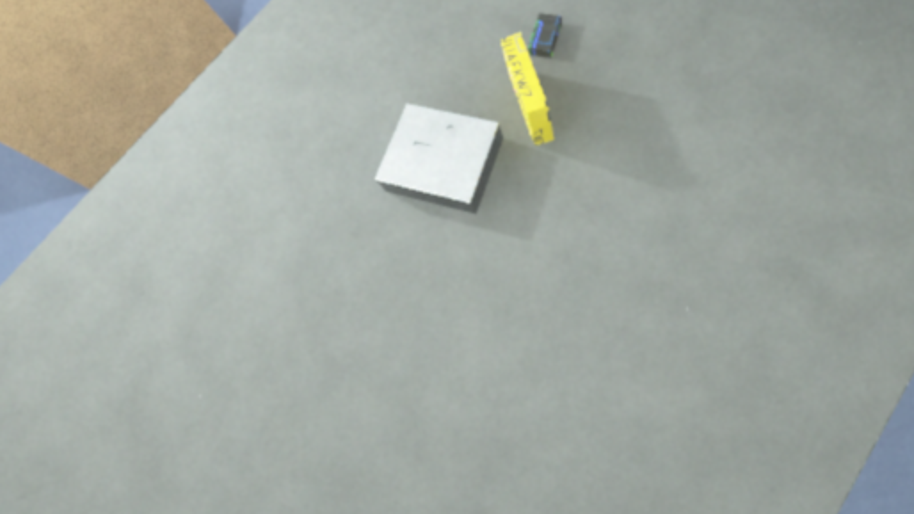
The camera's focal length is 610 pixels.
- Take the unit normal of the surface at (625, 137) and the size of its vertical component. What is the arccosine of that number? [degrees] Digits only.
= 0
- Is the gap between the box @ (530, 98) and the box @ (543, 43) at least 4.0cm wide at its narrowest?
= no
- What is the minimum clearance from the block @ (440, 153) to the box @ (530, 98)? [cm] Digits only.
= 3.1
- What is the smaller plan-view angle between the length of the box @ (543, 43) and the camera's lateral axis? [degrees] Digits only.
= 72
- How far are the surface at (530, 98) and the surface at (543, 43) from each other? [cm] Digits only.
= 12.9
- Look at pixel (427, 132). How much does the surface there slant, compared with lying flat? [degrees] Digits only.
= 1
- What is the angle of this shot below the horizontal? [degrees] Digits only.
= 67
